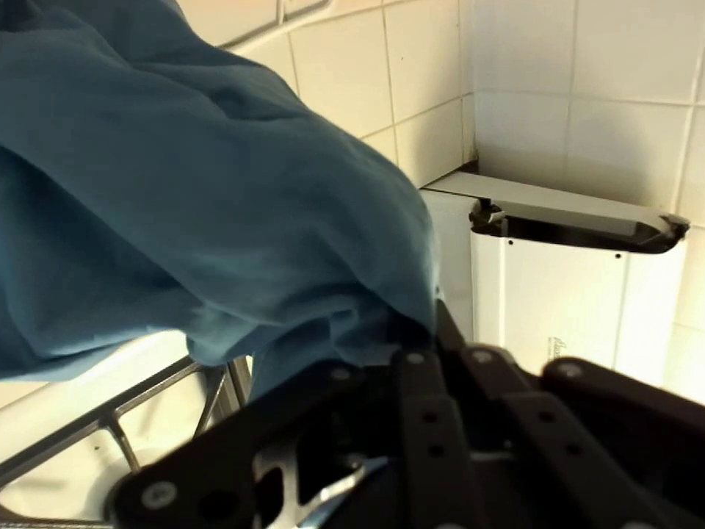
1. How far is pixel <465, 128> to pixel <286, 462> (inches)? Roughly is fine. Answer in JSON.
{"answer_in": 24}
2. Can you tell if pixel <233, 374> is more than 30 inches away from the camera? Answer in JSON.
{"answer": false}
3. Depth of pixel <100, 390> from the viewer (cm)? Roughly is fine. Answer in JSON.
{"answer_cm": 42}
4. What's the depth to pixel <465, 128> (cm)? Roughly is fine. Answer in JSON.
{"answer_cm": 65}
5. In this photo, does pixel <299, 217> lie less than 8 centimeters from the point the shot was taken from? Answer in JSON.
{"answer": false}
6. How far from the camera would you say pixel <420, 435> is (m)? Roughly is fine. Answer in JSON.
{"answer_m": 0.09}
